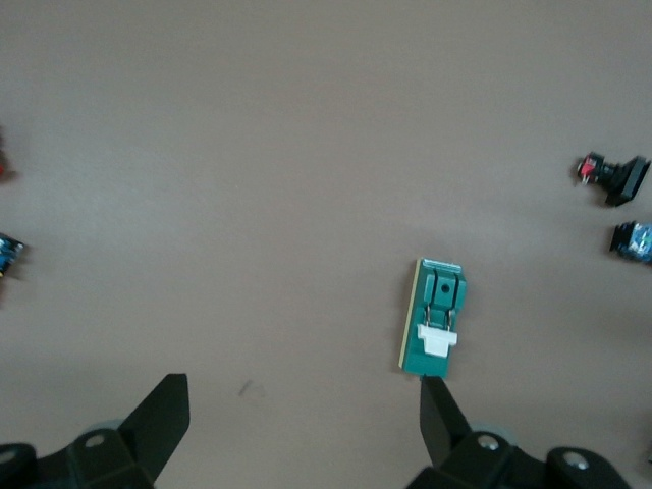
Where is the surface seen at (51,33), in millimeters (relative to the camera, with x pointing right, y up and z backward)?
(-319, 248, -450)

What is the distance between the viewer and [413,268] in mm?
437

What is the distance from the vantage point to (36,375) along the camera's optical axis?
0.407 m

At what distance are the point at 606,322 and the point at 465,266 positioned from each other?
17.1 centimetres

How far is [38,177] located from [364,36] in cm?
40.3

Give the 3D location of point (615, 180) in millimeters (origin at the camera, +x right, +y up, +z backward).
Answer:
(315, 75, -430)

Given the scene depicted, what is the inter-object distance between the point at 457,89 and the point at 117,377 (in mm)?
496

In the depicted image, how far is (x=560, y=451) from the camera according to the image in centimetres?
10.0

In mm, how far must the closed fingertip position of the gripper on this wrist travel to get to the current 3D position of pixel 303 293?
265

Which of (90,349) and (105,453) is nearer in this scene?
(105,453)

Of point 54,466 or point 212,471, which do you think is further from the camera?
point 212,471

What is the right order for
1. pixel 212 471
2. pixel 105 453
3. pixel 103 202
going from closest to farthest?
pixel 105 453
pixel 212 471
pixel 103 202

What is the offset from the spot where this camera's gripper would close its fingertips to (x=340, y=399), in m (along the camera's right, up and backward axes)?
(0.023, -0.098, -0.253)

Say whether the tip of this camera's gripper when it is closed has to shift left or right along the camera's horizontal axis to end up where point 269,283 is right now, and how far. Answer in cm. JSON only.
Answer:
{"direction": "left", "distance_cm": 5.4}

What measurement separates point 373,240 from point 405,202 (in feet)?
0.190

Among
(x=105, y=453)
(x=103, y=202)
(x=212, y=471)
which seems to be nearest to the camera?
(x=105, y=453)

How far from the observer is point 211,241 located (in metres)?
0.431

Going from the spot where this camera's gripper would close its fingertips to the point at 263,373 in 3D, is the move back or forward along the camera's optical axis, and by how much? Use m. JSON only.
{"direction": "forward", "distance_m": 0.253}

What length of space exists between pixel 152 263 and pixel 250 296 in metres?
0.112

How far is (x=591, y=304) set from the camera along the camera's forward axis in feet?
1.443

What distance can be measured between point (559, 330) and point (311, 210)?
30.7cm

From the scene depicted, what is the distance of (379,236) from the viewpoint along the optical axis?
0.439 meters

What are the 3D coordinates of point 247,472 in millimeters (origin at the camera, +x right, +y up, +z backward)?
(-85, -231, -405)

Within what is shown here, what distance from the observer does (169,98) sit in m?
0.447

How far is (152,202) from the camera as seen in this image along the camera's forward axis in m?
0.433

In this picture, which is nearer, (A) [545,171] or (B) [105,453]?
(B) [105,453]

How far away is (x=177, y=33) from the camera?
45.6cm
